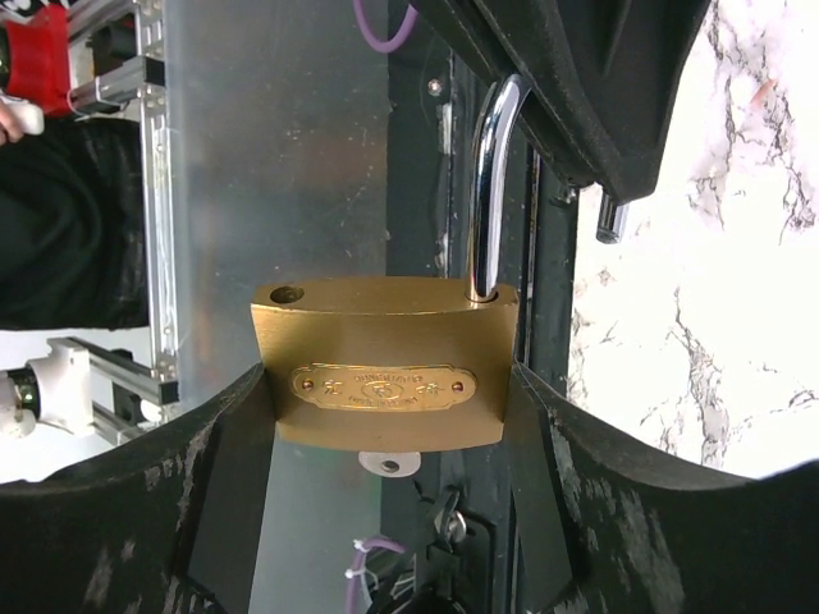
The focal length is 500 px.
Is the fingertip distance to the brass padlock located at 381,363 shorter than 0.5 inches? No.
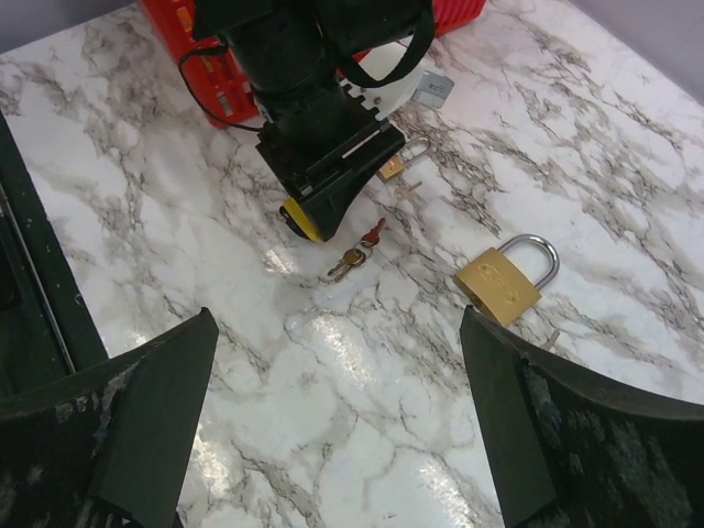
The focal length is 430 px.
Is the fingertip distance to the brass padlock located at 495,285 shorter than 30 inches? Yes.
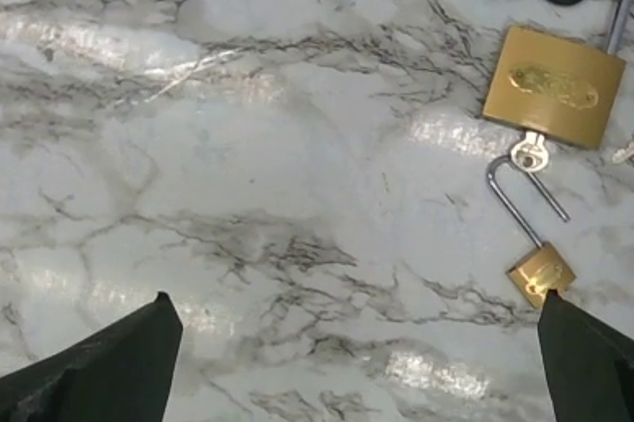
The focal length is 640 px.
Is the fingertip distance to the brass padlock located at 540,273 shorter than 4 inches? No.
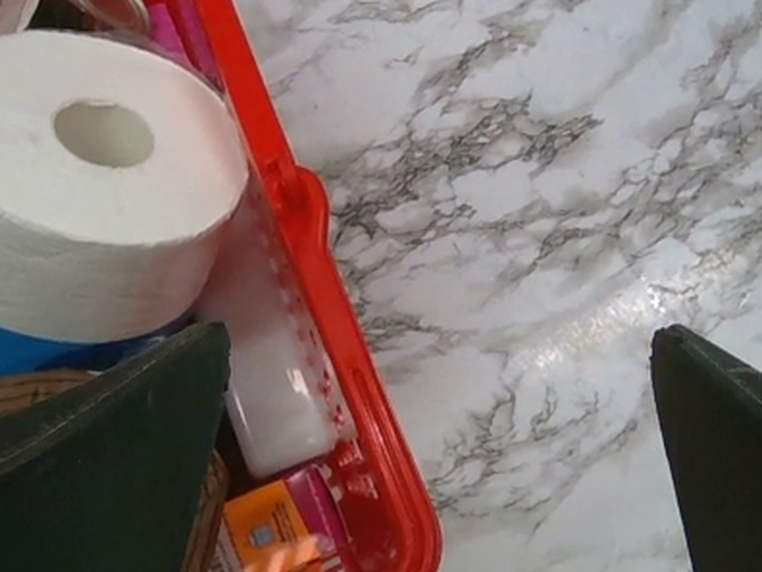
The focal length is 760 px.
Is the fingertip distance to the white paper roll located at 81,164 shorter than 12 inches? Yes.
